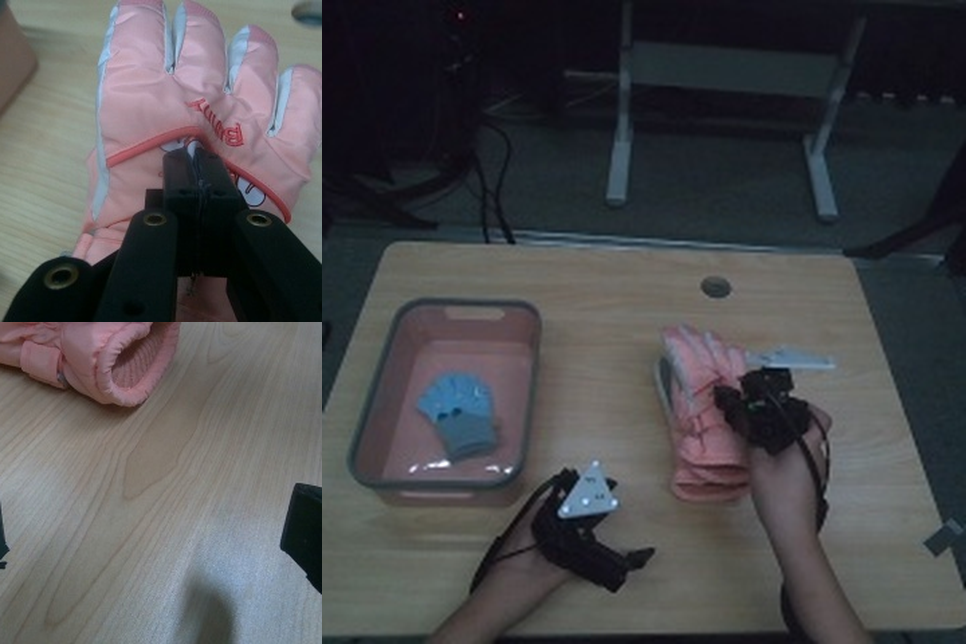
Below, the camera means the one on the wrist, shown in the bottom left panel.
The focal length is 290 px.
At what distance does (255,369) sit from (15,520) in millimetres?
188

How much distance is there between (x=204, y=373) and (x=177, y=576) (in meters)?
0.140

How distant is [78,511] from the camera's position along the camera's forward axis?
11.9cm

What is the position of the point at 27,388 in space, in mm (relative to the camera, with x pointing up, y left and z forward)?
(54, 75, 156)

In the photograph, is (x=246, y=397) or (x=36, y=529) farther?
(x=246, y=397)

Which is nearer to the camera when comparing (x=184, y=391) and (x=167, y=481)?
(x=167, y=481)

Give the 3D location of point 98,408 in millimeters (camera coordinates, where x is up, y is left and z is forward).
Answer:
(41, 35, 159)

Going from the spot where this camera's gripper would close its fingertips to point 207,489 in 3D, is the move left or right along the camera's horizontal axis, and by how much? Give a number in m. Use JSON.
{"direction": "right", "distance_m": 0.030}

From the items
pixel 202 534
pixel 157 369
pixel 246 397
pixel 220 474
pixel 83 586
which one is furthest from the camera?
pixel 246 397

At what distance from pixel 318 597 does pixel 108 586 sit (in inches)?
3.22

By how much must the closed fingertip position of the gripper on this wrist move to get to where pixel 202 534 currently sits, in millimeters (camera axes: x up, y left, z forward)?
(-14, -25, 13)

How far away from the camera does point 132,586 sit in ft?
0.351

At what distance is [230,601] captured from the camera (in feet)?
0.371

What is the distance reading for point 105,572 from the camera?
0.107m

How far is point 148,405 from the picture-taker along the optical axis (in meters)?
0.168

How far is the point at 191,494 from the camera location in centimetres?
13.8

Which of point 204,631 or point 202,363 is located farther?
point 202,363

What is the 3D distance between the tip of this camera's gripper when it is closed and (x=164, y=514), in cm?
1.9

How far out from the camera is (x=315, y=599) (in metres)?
0.122

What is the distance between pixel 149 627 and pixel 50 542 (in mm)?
48

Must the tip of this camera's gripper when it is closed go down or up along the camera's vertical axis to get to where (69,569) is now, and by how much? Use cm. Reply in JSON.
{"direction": "down", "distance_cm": 2.5}

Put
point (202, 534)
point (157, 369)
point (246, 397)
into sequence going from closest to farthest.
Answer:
1. point (202, 534)
2. point (157, 369)
3. point (246, 397)

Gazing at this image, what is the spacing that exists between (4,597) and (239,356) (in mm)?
215

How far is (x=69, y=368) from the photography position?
0.140 meters

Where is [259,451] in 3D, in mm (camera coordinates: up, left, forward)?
(17, -52, 166)

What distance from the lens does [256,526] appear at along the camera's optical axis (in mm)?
136

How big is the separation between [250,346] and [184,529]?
173mm
